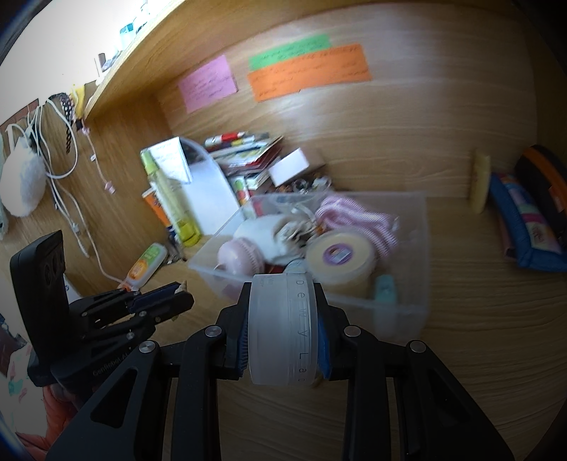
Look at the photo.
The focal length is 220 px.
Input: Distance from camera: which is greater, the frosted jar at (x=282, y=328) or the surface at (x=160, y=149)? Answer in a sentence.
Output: The surface at (x=160, y=149) is the farther one.
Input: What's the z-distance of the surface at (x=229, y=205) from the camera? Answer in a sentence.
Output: Its depth is about 37.6 centimeters.
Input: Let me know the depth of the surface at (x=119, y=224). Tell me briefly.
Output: About 37.4 centimeters from the camera.
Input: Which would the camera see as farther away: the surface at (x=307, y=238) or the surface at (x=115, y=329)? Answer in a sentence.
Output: The farther one is the surface at (x=307, y=238).
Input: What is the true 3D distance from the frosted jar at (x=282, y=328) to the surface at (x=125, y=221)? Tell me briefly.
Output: Best guess: 45.9 centimeters.
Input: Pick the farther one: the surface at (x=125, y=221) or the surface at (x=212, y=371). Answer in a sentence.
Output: The surface at (x=125, y=221) is more distant.
